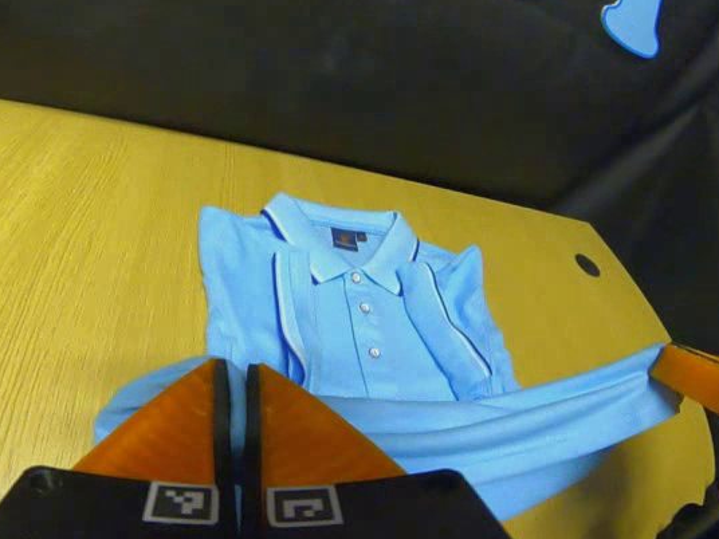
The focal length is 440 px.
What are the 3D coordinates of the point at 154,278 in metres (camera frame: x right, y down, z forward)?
(-0.147, 0.011, 0.288)

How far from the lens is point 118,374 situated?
0.744ft

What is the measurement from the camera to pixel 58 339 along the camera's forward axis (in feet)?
0.718

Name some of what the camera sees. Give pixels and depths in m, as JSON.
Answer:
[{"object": "light blue polo shirt", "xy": [358, 329], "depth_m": 0.334}]

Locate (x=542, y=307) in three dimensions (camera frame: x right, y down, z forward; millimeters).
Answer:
(217, 58, 472)

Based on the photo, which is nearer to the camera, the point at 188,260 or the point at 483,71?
the point at 188,260

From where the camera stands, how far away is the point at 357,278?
1.220 feet

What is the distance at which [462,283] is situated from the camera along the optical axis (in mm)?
414

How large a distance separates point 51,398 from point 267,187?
31.1 centimetres

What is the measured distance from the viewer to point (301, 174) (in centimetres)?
46.5

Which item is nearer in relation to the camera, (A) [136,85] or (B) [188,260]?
(B) [188,260]

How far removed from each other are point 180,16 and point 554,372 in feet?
1.754

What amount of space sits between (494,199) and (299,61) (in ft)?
1.294

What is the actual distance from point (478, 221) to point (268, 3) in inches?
15.46

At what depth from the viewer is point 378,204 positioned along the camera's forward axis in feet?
1.595

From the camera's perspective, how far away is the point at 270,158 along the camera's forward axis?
0.461m

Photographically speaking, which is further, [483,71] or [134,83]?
[483,71]

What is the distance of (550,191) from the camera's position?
669mm
